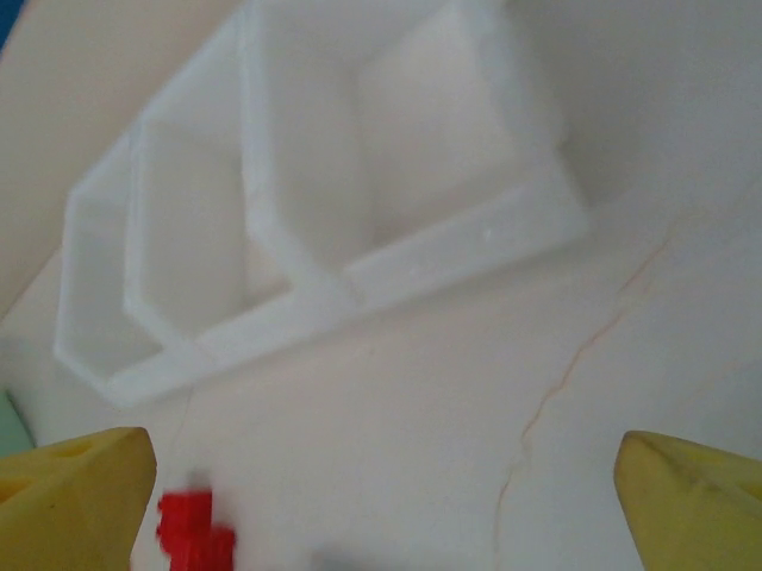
1. which direction in depth does the tray seen at (357, 286) travel to get to the red lego seen at (191, 529): farther from the camera or closer to it?
Farther.
2. which way should the gripper go, right or left, to give the tray seen at (357, 286) more room?
Right.
3. With the tray seen at (357, 286) as the goal, is the required motion of the red lego seen at (191, 529) to the left or to the right in the image?
Right.
4. Is the red lego seen at (191, 529) down or up from the tray seen at (357, 286) as it appears in the image?
Down.
